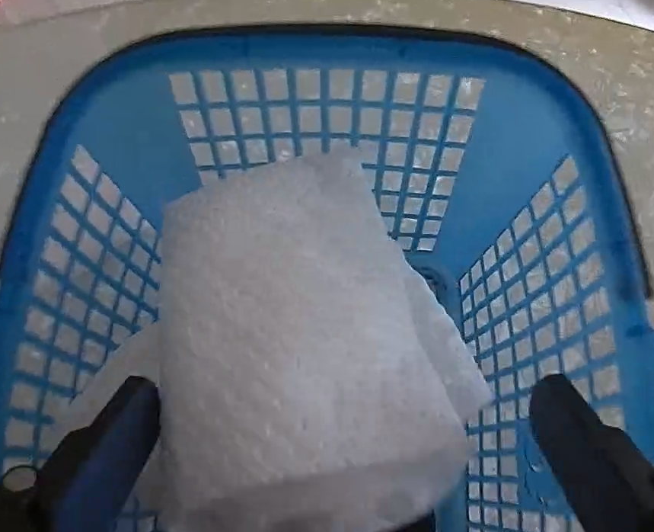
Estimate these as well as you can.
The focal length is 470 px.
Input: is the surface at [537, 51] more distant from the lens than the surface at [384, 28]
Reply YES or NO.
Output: YES
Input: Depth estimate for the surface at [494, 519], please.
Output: Approximately 15.5 cm
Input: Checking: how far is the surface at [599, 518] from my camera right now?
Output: Approximately 6.9 cm
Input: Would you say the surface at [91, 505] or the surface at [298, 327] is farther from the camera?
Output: The surface at [298, 327]
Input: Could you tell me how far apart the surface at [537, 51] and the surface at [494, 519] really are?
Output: Approximately 31.8 cm
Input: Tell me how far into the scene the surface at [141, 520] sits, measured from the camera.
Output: Approximately 14.7 cm
